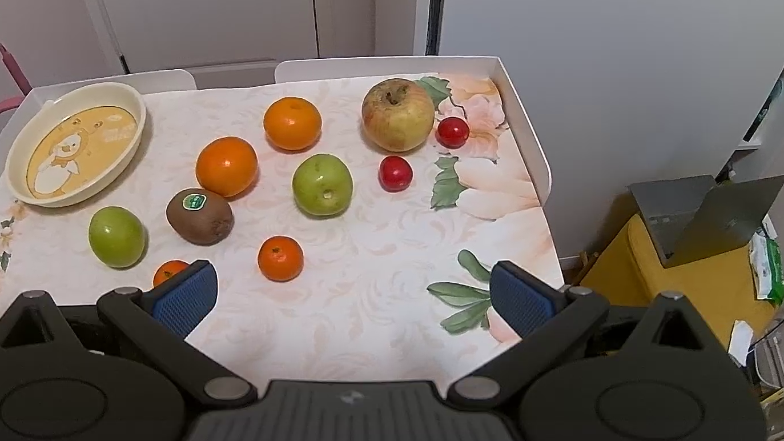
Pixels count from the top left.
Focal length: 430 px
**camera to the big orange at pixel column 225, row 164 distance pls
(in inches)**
14.8 inches, roughly.

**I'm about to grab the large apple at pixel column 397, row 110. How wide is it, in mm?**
About 70 millimeters.

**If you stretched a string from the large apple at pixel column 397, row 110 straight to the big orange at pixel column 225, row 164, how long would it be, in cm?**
My estimate is 16.7 centimeters.

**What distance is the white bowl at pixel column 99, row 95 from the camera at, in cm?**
The camera is 49.2 centimeters from the white bowl at pixel column 99, row 95.

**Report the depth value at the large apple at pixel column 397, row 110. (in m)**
I'd say 0.399 meters.

